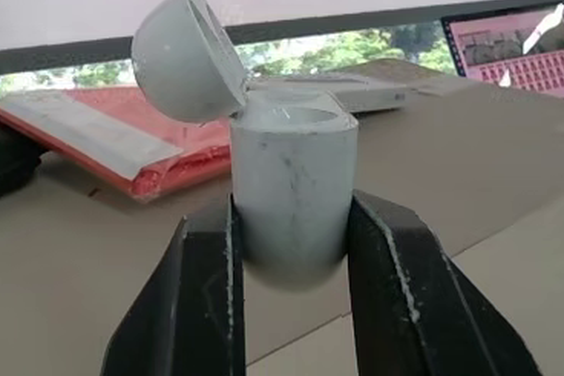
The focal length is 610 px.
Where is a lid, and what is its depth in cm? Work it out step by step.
Location: (190, 75)
Opposite edges: (153, 11), (218, 119)
Span in the image = sqrt((218 - 153)^2 + (119 - 11)^2) = 126 px
Physical span: about 2.0 cm
Distance = focal length * physical span / span in the image = 610 * 2.0 / 126 = 9.7 cm
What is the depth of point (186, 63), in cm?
9.3
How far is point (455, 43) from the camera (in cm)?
99.2
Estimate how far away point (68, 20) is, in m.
0.70
